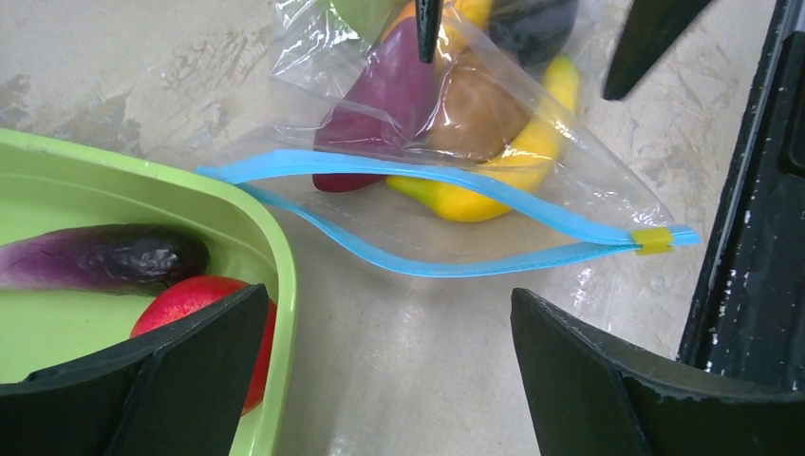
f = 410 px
1. If someone looked at this image through the back of the sheet, on which side of the red apple would they see the yellow banana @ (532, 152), right or left?
left
2. Which way would you flick the purple eggplant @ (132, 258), right or left from the camera's view, to shrink its gap to the yellow banana?
right
3. Splitting the image down the middle, would the right piece hold less or more of the purple eggplant than the left piece?
less
4. Assuming x increases rightward, does the red apple have a larger x-coordinate than the image's centre pixel?
no
